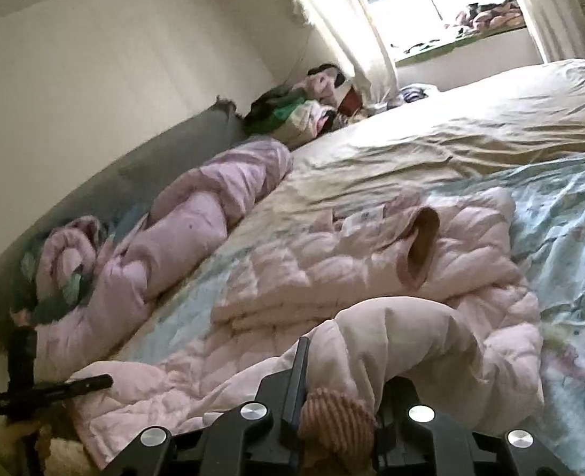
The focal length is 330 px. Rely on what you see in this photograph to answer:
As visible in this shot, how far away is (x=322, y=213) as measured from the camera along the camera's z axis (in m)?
0.855

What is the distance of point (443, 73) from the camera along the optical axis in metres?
2.276

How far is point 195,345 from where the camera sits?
0.560 meters

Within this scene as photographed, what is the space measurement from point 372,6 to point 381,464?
3593mm

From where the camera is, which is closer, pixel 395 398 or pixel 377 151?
pixel 395 398

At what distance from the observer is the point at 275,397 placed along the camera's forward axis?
0.270ft

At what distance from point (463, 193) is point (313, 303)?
1.144 ft

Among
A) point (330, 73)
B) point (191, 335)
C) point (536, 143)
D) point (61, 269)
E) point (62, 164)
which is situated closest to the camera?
point (536, 143)

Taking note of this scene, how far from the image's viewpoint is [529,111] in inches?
26.85

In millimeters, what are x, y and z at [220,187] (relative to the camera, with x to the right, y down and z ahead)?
(-278, -192, 1231)

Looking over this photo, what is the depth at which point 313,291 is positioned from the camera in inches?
16.72

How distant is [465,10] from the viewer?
2.009 m

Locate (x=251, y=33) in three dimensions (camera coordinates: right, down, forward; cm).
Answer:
(-46.8, -203.9, 281.2)

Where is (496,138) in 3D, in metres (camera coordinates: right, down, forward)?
(0.459, -0.244, 0.631)

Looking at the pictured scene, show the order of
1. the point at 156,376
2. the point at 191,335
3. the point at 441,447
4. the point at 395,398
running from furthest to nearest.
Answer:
the point at 191,335
the point at 156,376
the point at 395,398
the point at 441,447

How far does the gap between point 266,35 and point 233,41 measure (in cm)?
33.0

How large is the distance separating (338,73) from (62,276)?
240.2 centimetres

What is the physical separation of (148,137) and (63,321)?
1491 millimetres

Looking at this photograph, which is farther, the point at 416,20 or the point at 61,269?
the point at 416,20

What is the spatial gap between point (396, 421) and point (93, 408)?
0.454m

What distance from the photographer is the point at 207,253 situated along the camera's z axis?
1.140 metres

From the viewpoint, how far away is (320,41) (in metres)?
2.550

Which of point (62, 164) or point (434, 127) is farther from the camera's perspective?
point (62, 164)
